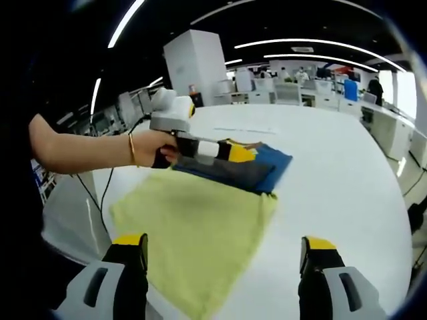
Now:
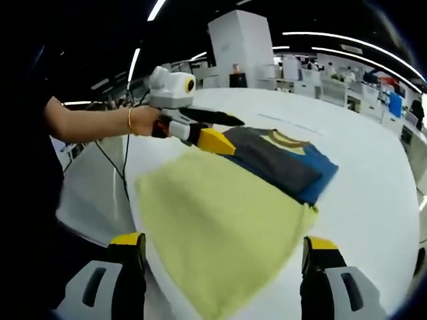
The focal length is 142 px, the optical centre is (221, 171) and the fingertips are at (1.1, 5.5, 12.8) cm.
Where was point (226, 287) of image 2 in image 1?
[204, 284]
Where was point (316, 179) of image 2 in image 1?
[270, 171]
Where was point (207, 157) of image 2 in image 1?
[168, 175]
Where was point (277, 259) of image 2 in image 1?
[246, 248]
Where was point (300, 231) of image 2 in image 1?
[262, 218]
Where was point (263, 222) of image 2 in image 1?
[226, 218]
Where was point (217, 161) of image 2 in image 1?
[177, 176]
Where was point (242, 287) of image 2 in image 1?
[220, 281]
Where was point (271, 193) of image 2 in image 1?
[230, 192]
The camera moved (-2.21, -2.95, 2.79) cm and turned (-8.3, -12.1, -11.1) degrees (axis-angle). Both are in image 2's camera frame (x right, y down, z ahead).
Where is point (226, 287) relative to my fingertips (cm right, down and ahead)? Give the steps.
Match in image 1: (204, 284)
Lens distortion: too large to triangulate
Depth ≈ 13.9 cm
Right of the camera ≈ 0.7 cm
Down from the camera ≈ 15.1 cm
Offset = (right, down, depth) − fingertips = (0.7, 15.1, 13.9) − (1.1, 5.5, 12.8) = (-0.4, 9.6, 1.1) cm
Is that point where the fingertips would close? no
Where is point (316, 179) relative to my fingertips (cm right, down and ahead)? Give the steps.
Match in image 1: (270, 171)
Lens distortion: large, but it mostly cancels out here
Without the rotation = (270, 171) rotated by (8.3, 12.1, 11.1) degrees = (308, 163)
Disparity in y = 163 − 179 = -16 px
Pixels from centre = 163 − 171 = -8 px
Depth = (focal length × move down − pixels from centre × move ahead) / disparity = (142 × (-2.95) − (-8) × 2.79) / (-16) = (-418.9 − (-22.32)) / (-16) = -396.58 / (-16) = 24.8 cm
Right of the camera ≈ 19.9 cm
Down from the camera ≈ 1.7 cm
Offset = (right, down, depth) − fingertips = (19.9, 1.7, 24.8) − (1.1, 5.5, 12.8) = (18.8, -3.8, 12.0) cm
Is that point where the fingertips would close? no
